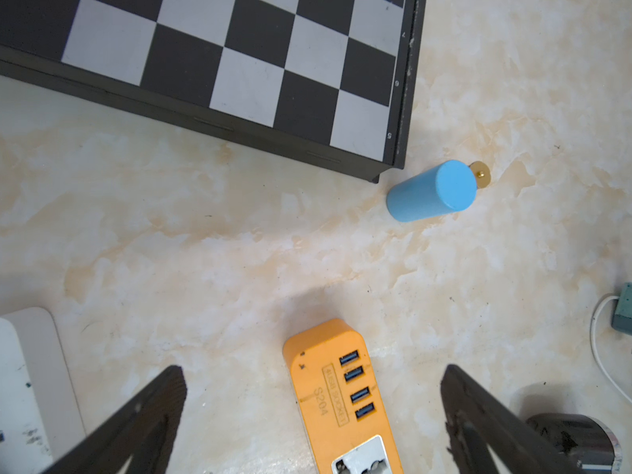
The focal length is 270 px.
Need to know the nearer one: pixel (x=211, y=275) or pixel (x=605, y=175).
pixel (x=211, y=275)

Which sits further from the lens, pixel (x=436, y=382) or pixel (x=358, y=157)?
pixel (x=436, y=382)

I want to know how far pixel (x=178, y=264) is from the camera. (in m)
0.171

Compute the depth of pixel (x=283, y=126) in camera coordinates. (in m)
0.156

What distance is pixel (x=414, y=405) from the camera at? (in m)
0.205

How far do you reckon pixel (x=414, y=405) is from pixel (x=283, y=126)? (in m)
0.209

